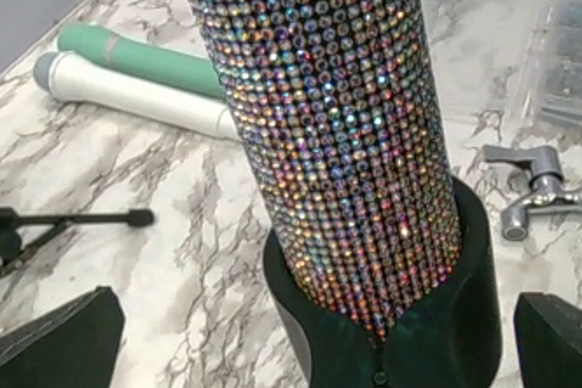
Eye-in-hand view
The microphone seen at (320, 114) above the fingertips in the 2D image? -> yes
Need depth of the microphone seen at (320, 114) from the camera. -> 11.2 centimeters
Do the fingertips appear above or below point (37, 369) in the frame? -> above
